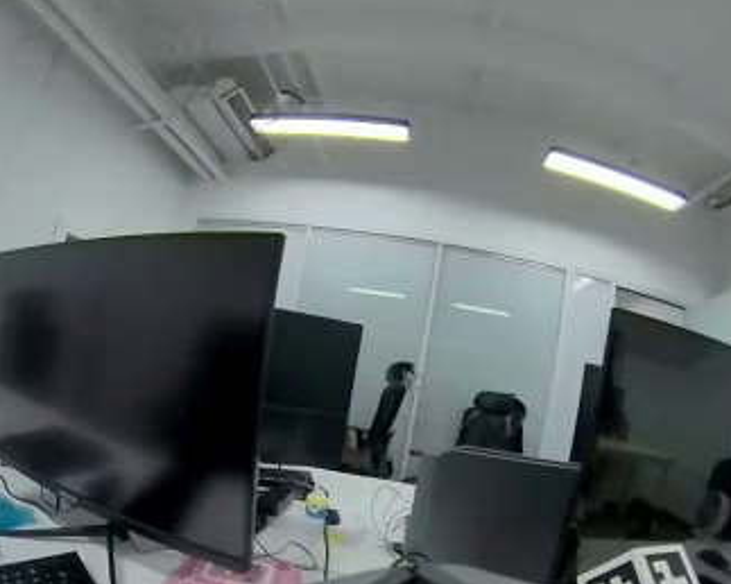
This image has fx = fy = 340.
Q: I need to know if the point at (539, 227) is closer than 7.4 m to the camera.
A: yes
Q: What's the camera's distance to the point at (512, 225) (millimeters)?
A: 3007 mm
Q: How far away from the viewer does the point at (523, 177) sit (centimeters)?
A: 311.1 cm
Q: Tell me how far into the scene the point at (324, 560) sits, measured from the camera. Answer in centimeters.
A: 47.0 cm
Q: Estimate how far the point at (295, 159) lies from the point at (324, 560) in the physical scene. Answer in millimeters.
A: 3500 mm
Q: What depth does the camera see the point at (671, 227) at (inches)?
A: 112.0 in
